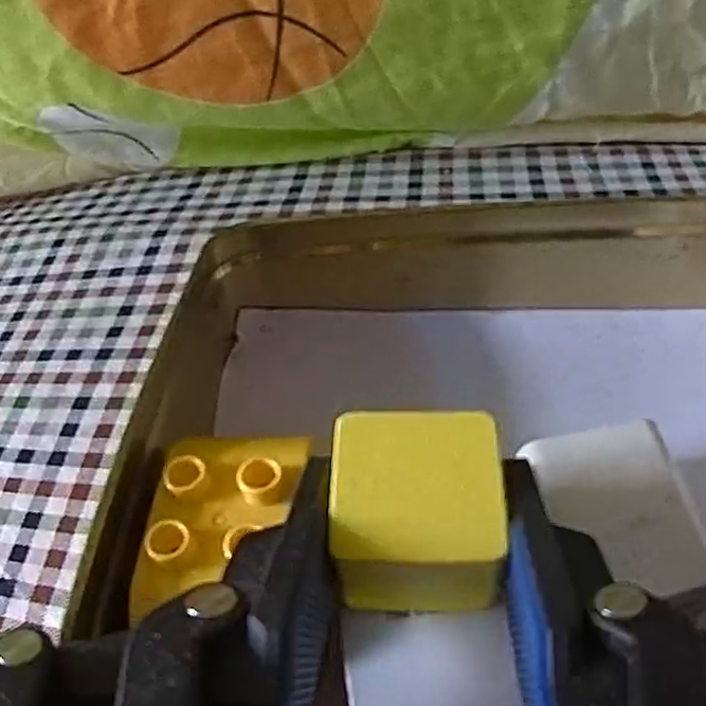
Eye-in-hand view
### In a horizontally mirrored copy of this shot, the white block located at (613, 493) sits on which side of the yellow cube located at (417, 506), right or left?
left

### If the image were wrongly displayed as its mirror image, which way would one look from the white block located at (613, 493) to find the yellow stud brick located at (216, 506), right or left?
right

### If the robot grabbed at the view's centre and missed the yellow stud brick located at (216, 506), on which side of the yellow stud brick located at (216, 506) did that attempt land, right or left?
right

